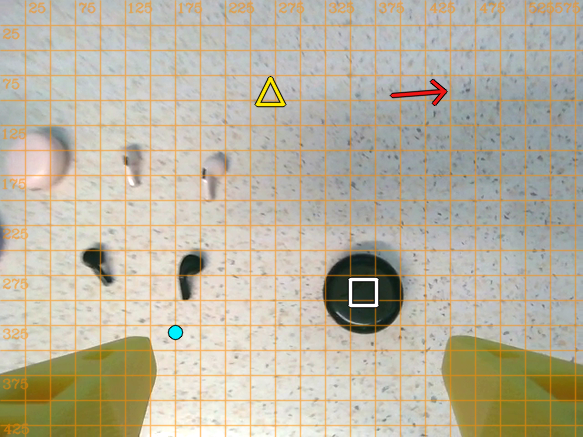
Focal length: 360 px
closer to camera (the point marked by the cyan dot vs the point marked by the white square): The point marked by the white square
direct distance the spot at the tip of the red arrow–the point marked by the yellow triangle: 12.6 cm
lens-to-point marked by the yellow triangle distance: 27.3 cm
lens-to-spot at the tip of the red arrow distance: 24.7 cm
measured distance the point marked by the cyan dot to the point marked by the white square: 13.6 cm
